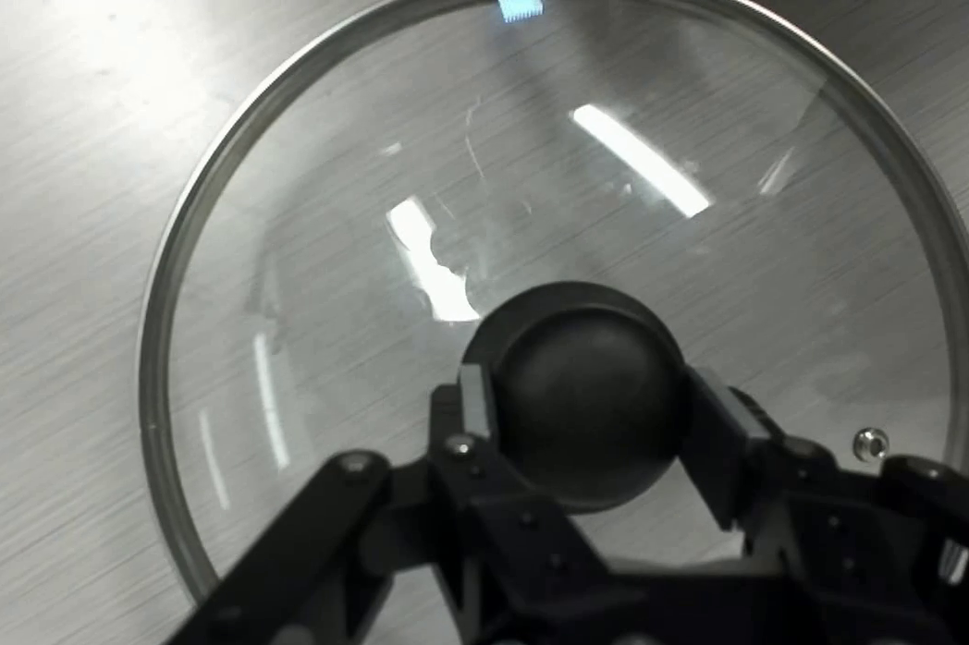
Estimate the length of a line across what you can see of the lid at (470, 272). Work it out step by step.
Actual span: about 23.4 cm
Edges: (143, 323), (949, 198)
Span in pixels = sqrt((949 - 143)^2 + (323 - 198)^2) = 816 px
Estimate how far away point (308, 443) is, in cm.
27.9
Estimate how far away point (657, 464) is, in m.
0.156
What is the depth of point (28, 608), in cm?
27.1
